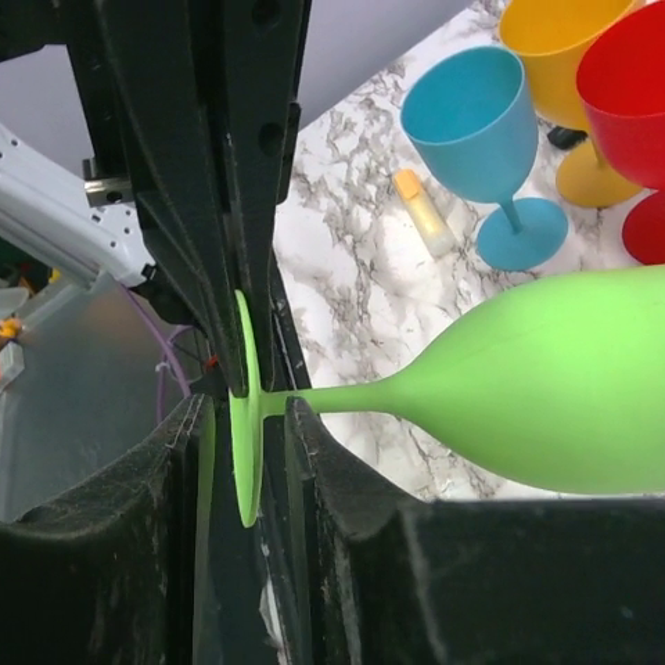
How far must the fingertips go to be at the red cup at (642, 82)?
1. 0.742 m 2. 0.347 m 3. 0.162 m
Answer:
2
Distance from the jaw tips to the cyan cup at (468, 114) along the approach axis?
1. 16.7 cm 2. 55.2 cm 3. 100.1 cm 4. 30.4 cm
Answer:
4
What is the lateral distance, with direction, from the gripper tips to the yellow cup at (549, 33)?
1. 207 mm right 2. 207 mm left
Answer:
1
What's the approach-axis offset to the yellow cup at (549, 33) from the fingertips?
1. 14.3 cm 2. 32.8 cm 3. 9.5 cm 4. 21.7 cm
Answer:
2
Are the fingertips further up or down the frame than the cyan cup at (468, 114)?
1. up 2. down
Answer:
2
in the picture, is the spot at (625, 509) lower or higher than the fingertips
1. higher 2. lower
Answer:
2
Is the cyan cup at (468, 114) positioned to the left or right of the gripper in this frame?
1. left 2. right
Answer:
2
